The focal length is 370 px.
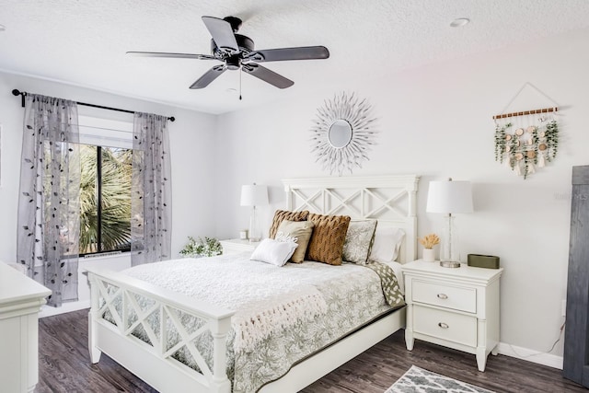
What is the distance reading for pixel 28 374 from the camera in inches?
51.4

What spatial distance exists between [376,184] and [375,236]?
0.54m

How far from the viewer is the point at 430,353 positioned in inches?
122

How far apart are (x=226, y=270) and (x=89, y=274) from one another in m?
1.09

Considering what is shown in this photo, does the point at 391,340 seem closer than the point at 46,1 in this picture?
No

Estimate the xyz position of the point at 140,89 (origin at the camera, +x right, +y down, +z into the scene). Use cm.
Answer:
(-186, -129, 441)

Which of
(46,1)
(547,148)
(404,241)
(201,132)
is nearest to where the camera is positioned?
(46,1)

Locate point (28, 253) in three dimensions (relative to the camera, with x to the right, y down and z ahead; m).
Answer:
(-2.77, 0.60, 3.81)

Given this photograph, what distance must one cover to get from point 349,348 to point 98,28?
3.07m

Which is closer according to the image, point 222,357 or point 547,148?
point 222,357

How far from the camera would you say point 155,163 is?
489 cm

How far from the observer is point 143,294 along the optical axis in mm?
2359

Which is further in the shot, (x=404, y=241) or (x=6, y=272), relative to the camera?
(x=404, y=241)

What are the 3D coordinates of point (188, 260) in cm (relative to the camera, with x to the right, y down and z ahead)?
(-100, 61, 345)

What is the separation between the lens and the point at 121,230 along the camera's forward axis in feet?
16.1

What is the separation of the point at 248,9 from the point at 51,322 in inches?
144

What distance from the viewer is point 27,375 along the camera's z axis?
1.30 meters

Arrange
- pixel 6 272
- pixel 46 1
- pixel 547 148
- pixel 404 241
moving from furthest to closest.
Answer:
pixel 404 241 → pixel 547 148 → pixel 46 1 → pixel 6 272

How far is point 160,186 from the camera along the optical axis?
493 centimetres

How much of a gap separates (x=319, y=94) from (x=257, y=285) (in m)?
2.65

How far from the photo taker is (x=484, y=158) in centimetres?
321

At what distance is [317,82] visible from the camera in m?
4.12

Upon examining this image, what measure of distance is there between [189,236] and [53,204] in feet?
6.00
